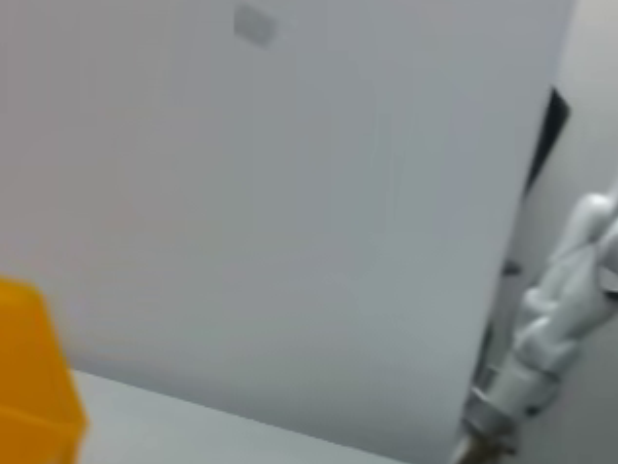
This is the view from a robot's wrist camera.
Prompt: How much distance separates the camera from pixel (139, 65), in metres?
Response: 0.839 m

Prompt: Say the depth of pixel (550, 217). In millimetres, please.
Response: 2686 mm

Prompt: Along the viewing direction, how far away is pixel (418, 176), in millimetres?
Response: 840 mm

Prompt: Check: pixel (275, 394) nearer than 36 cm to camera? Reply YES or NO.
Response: NO

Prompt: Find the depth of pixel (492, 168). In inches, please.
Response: 32.9 in

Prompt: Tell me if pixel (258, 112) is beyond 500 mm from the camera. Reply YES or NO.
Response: YES

